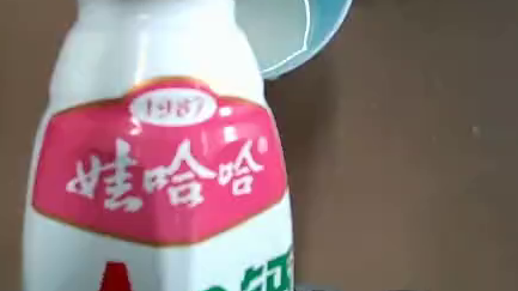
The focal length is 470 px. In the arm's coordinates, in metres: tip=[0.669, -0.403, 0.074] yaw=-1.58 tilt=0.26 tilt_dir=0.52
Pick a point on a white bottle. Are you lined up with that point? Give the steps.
White bottle: at (162, 169)
Going straight down, the gripper lands at: (217, 220)
Gap right in the picture ≈ 0.011 m (as if seen from straight overhead; perspective puts the point's pixel left of the landing spot)
Gap up in the picture ≈ 0.032 m
Picture right, in the arm's axes = (cos(yaw), sin(yaw)) = (cos(-1.58), sin(-1.58)) = (-0.009, -1.000)
Picture up, in the arm's axes = (-sin(yaw), cos(yaw)) = (1.000, -0.009)
Move = gap right × picture right + gap up × picture up = 0.011 × (-0.009, -1.000) + 0.032 × (1.000, -0.009) = (0.032, -0.011) m
Target = tip + move = (0.669, -0.403) + (0.032, -0.011) = (0.701, -0.414) m
Distance to move = √(0.032² + (-0.011)²) = 0.034 m
Lined up (within 0.02 m)? 0.034 ≥ 0.02, so no
